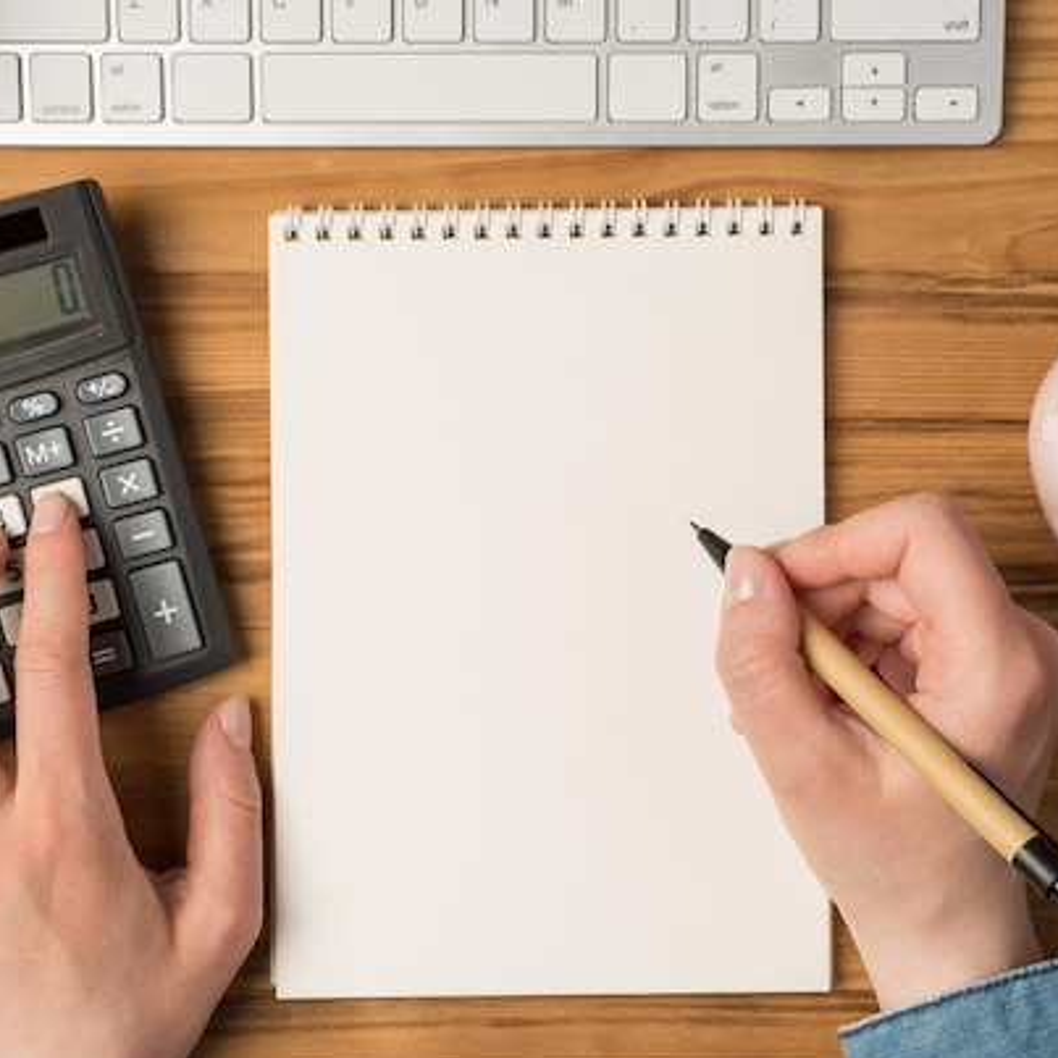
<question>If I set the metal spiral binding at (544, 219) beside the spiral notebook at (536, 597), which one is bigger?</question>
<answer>The spiral notebook</answer>
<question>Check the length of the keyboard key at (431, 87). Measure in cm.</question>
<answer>8.9 cm</answer>
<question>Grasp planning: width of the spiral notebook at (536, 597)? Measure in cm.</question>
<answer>14.9 cm</answer>
